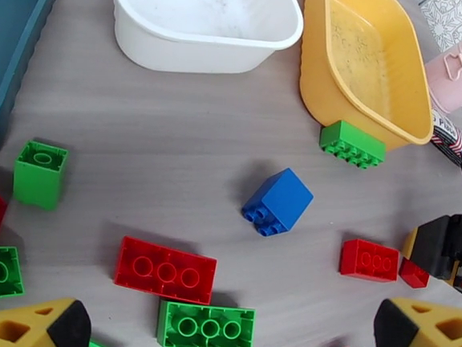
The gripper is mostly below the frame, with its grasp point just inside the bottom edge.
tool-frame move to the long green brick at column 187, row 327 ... 2.4 centimeters to the left, 10.4 centimeters down, 7.5 centimeters forward.
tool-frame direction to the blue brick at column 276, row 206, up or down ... Down.
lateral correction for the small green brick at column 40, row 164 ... Left.
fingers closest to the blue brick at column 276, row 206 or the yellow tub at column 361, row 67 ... The blue brick.
